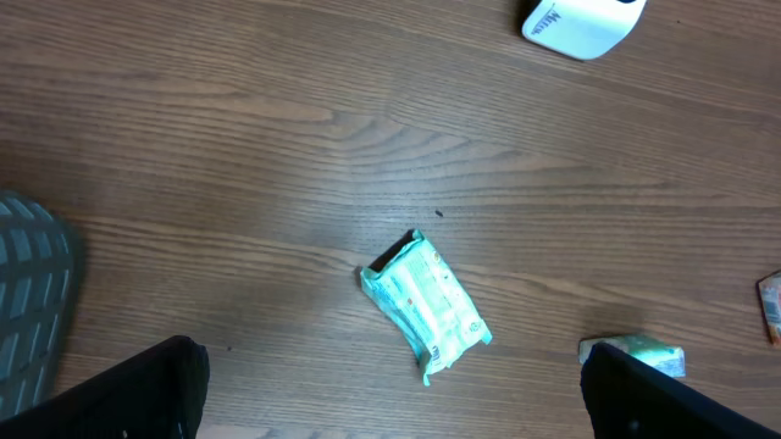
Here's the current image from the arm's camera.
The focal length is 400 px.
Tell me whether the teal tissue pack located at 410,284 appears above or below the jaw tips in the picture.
Above.
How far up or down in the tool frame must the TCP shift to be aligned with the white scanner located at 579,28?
Up 7.2 centimeters.
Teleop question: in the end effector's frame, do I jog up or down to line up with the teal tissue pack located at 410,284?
Down.
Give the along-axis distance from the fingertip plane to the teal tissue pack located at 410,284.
20.8 centimeters.
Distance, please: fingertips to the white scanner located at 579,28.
37.6 centimeters.
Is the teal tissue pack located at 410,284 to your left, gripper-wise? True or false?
False.
